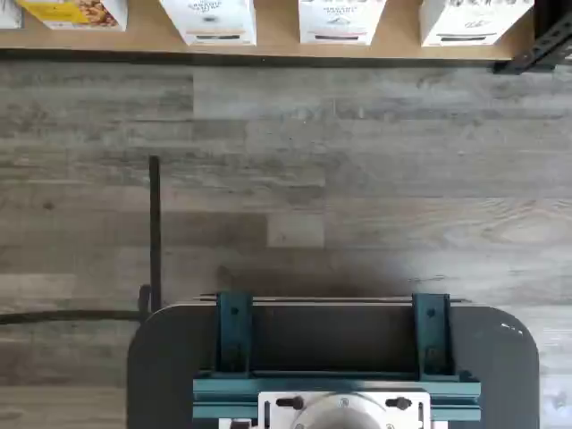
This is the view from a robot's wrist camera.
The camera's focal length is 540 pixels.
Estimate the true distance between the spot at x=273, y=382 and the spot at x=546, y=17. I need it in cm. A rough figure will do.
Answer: Somewhere around 69 cm.
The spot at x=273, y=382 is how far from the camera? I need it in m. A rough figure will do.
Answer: Depth: 0.58 m.
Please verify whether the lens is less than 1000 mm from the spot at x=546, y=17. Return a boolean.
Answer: true
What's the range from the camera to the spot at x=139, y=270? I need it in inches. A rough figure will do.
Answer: It's 39 in away.
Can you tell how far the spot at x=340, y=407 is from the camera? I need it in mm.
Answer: The camera is 558 mm from the spot at x=340, y=407.
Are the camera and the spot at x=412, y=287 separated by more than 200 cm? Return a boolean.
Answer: false
